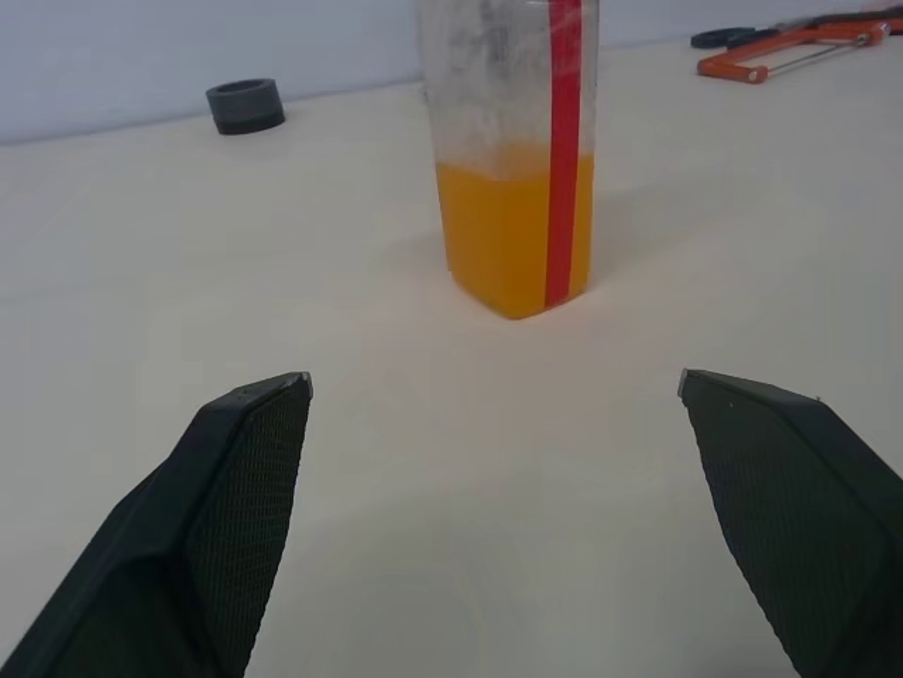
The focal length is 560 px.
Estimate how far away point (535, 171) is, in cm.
18.0
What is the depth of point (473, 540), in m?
0.135
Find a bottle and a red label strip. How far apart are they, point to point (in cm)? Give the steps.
Bottle: pixel (510, 64), depth ≈ 16.2 cm
Red label strip: pixel (566, 123), depth ≈ 17.5 cm
Difference in the image plane ≈ 2.3 cm
Depth difference = 17.5 − 16.2 = 1.3 cm
Total distance = √(difference in the image plane² + depth difference²) = √(2.3² + 1.3²) = 2.6 cm
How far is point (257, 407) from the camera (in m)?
0.080
